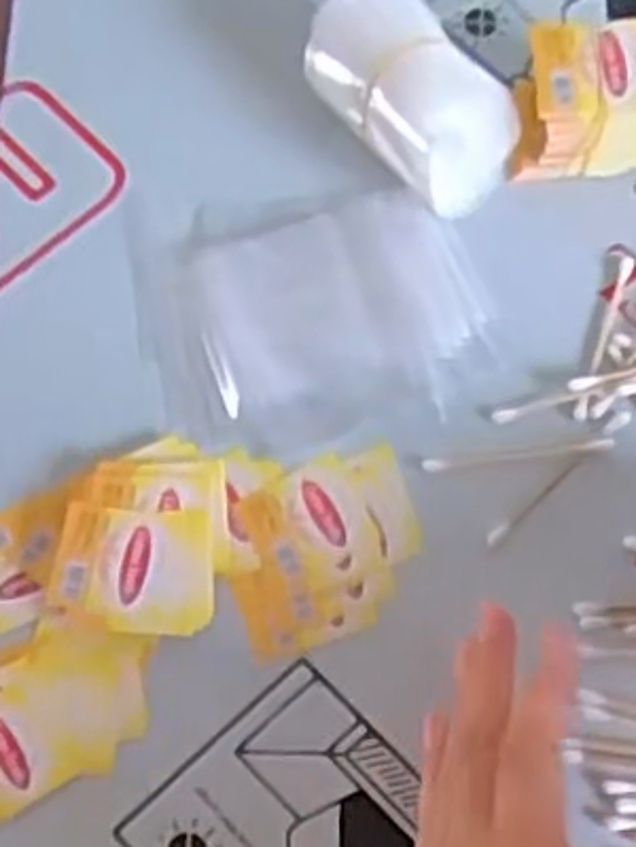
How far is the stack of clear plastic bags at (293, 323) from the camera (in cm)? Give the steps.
Edges: (143, 319), (495, 319)
True size ≈ 13.6 cm
Apparent size = 495 − 143 = 352 px
Focal length ≈ 1300 px
Distance = focal length × true size / apparent size = 1300 × 13.6 / 352 = 50.2 cm
